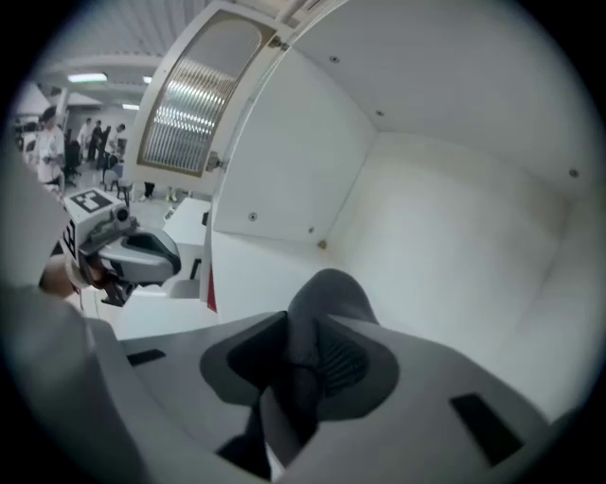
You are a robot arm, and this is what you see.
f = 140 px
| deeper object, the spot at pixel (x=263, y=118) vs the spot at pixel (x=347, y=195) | the spot at pixel (x=347, y=195) |
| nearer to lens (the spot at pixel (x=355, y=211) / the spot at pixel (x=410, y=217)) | the spot at pixel (x=410, y=217) |
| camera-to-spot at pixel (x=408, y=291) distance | 19.7 centimetres |
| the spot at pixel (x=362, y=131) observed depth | 23.6 centimetres |
